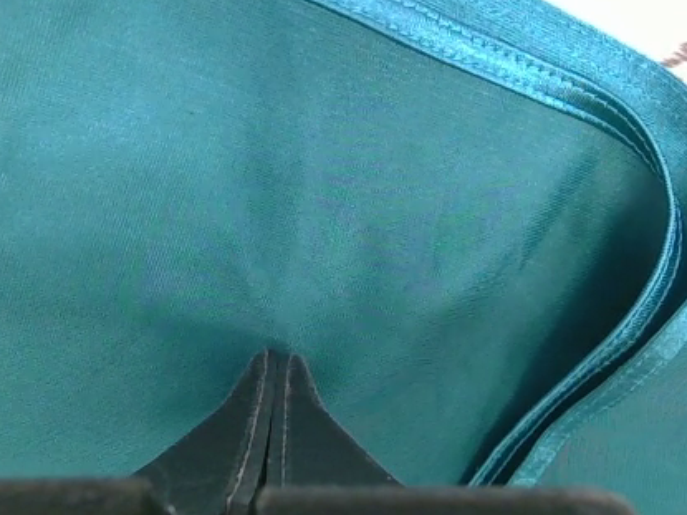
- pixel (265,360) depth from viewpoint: 138 mm
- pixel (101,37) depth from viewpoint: 121 mm
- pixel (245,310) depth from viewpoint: 144 mm
